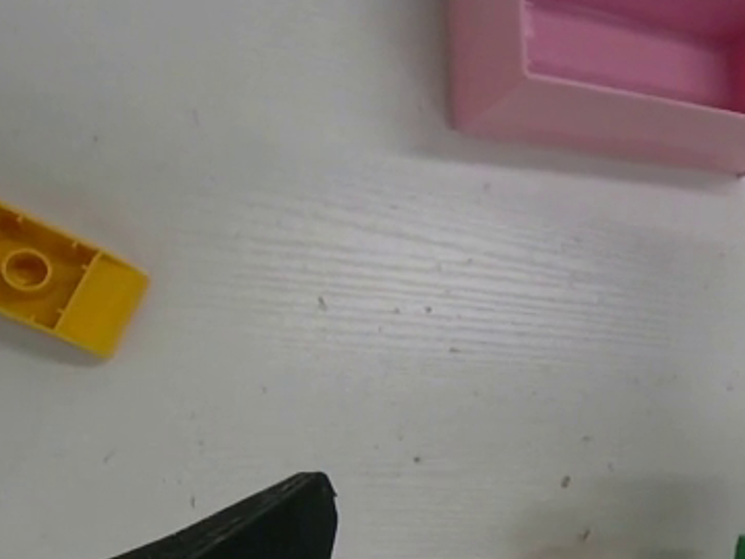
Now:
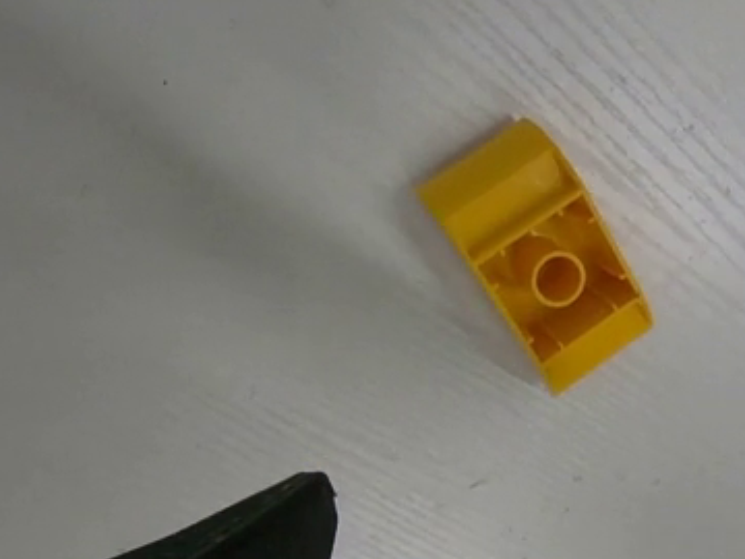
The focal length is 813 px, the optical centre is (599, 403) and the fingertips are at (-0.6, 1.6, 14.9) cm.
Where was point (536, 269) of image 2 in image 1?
[2, 268]
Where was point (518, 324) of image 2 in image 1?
[13, 311]
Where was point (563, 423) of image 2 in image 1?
[145, 379]
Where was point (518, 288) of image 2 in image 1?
out of view
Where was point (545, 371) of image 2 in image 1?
[67, 335]
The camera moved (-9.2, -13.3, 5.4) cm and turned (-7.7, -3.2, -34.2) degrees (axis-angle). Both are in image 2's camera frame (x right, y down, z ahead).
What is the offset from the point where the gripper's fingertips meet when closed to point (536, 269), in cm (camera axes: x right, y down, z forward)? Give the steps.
Match in image 1: (2, 268)
Lens distortion: small
With the camera's turn undone = (2, 268) rotated by (7.7, 3.2, 34.2) degrees = (247, -147)
Disparity in y = -147 - 269 = -416 px
Pixels from centre = -147 - 403 = -550 px
Depth = (focal length * move down - pixels from centre * move ahead) / disparity = (813 * (-13.3) - (-550) * 5.4) / (-416) = (-10812.9 - (-2970)) / (-416) = -7842.9 / (-416) = 18.9 cm
Right of the camera = (x - centre x) * depth / focal length = (536 - 599) * 18.9 / 813 = -1.5 cm
Down from the camera = (y - centre y) * depth / focal length = (269 - 403) * 18.9 / 813 = -3.1 cm
Offset = (right, down, depth) - fingertips = (-1.5, -3.1, 18.9) - (-0.6, 1.6, 14.9) = (-0.9, -4.7, 4.0) cm
Between the fingers? no
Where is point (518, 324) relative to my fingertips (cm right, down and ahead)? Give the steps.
Match in image 1: (13, 311)
Lens distortion: small
With the camera's turn undone = (13, 311) rotated by (7.7, 3.2, 34.2) degrees = (234, -100)
Disparity in y = -100 - 324 = -424 px
Pixels from centre = -100 - 403 = -503 px
Depth = (focal length * move down - pixels from centre * move ahead) / disparity = (813 * (-13.3) - (-503) * 5.4) / (-424) = (-10812.9 - (-2716.2)) / (-424) = -8096.7 / (-424) = 19.1 cm
Right of the camera = (x - centre x) * depth / focal length = (518 - 599) * 19.1 / 813 = -1.9 cm
Down from the camera = (y - centre y) * depth / focal length = (324 - 403) * 19.1 / 813 = -1.9 cm
Offset = (right, down, depth) - fingertips = (-1.9, -1.9, 19.1) - (-0.6, 1.6, 14.9) = (-1.3, -3.5, 4.2) cm
Between the fingers? no
